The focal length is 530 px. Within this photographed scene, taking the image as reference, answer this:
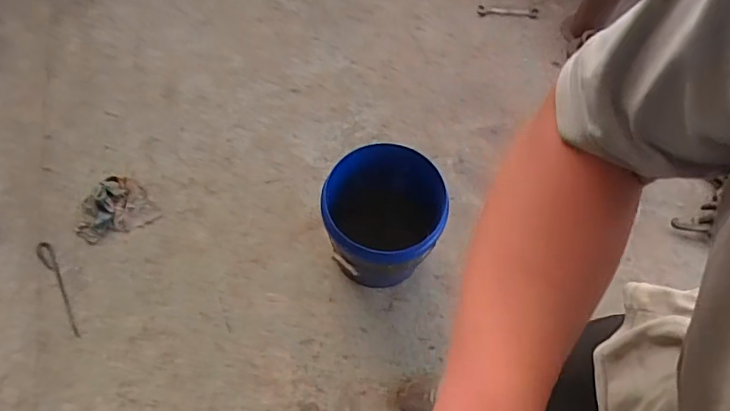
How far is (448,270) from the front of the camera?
1.369 metres

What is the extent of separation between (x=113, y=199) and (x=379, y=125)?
0.768m

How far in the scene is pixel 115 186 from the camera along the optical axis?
146.4 centimetres

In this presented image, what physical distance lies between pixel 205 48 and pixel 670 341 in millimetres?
1539

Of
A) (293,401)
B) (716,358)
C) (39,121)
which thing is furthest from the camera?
(39,121)

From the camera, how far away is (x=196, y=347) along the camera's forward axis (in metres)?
1.308

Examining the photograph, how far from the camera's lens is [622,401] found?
1.612 ft

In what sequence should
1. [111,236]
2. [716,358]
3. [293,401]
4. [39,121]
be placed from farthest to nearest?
[39,121] > [111,236] > [293,401] > [716,358]

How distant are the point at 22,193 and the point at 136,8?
0.670 m

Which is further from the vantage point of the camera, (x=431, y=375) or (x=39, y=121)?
(x=39, y=121)

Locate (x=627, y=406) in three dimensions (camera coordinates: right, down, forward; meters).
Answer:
(0.241, 0.184, 0.484)

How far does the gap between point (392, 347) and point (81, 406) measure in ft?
2.453

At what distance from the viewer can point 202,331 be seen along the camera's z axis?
1.324 metres

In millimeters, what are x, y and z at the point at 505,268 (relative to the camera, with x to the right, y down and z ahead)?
(91, 41, 339)

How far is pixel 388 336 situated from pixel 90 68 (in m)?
1.240

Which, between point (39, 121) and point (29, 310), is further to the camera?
point (39, 121)

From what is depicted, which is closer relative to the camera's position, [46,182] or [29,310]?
[29,310]

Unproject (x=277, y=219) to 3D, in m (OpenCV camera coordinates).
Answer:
(-0.240, 0.039, 1.443)

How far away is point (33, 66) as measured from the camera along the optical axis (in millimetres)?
1631

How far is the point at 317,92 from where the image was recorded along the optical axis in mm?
1576

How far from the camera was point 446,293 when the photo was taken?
1356 mm

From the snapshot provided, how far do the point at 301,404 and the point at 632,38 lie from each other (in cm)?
114.2

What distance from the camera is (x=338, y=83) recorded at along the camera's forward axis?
62.31 inches
